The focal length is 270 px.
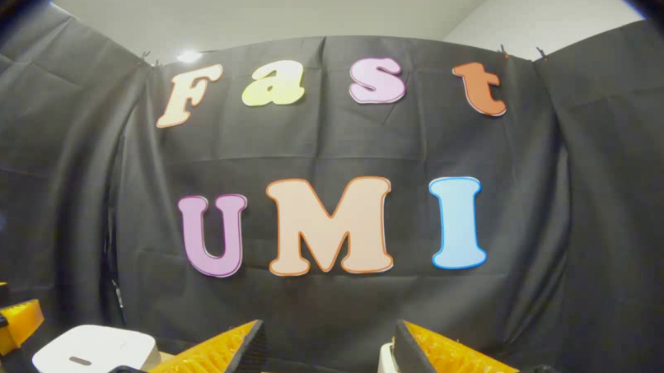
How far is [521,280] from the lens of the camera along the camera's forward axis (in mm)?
645

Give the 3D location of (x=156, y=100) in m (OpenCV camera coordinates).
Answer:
(-0.681, -0.410, 0.816)

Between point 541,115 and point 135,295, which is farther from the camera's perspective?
point 541,115

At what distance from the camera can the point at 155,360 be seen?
339 mm

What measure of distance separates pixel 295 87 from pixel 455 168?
0.660 meters

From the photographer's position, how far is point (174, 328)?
68.3 centimetres

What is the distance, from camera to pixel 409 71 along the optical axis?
975mm

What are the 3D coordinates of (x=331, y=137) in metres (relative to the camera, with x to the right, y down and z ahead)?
(-0.002, -0.186, 0.873)

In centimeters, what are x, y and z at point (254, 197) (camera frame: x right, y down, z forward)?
(-24.8, 3.5, 81.6)

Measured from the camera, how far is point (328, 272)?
2.461 feet

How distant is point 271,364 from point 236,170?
0.759 meters

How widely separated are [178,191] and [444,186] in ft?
2.905

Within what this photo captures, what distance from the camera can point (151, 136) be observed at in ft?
2.574

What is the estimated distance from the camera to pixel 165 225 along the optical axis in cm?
76.7

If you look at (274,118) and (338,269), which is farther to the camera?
(274,118)

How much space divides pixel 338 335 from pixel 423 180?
2.046 ft

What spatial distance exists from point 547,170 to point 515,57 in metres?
0.801

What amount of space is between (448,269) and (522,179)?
46.2 centimetres

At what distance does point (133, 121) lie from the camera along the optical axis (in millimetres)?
802

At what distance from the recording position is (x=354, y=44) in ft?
3.377

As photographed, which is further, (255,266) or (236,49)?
(236,49)
